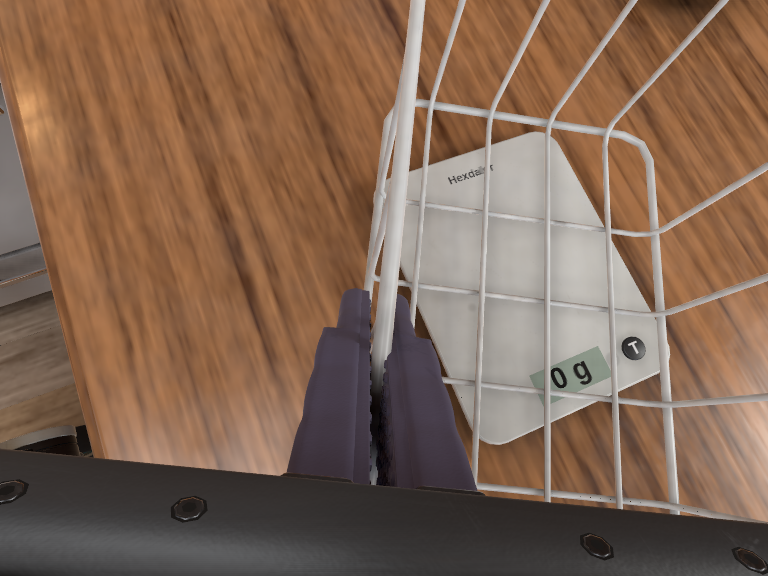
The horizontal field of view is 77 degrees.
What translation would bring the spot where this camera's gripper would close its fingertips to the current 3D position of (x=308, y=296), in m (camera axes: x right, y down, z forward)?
(-0.053, -0.006, 0.164)

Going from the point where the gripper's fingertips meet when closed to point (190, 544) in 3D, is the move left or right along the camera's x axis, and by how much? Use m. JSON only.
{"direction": "left", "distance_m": 0.019}

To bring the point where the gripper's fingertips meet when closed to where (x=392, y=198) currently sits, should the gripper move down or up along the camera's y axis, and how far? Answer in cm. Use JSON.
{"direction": "up", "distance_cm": 4.3}

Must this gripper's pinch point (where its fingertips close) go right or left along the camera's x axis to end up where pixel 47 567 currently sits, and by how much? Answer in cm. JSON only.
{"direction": "left", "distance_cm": 3.4}

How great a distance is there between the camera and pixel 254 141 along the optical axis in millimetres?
405

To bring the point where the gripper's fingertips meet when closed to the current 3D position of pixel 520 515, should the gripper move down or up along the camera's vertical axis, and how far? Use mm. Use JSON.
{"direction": "down", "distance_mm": 22}

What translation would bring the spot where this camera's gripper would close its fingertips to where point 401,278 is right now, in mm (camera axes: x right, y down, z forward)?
(19, -20, 175)

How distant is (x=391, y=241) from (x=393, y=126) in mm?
120

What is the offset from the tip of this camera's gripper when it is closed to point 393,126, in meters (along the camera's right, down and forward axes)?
(0.010, -0.098, 0.046)

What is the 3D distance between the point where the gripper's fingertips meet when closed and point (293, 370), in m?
0.17

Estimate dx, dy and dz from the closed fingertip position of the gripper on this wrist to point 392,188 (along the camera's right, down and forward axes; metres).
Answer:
(0.008, -0.046, -0.044)

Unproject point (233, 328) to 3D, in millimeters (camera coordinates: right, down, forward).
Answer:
(-113, 30, 360)

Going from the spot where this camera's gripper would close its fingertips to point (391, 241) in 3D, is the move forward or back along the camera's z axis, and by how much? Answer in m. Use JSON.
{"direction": "back", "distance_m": 0.051}

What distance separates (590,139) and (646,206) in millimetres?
78

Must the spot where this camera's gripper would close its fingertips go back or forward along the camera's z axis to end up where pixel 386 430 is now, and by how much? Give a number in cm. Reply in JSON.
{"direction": "back", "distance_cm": 9.0}

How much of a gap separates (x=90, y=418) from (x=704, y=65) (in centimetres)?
61.9

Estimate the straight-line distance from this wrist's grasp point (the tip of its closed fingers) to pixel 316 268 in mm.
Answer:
180

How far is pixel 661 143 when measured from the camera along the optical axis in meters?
0.44

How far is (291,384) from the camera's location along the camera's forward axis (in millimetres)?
353

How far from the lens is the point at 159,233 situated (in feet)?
1.23
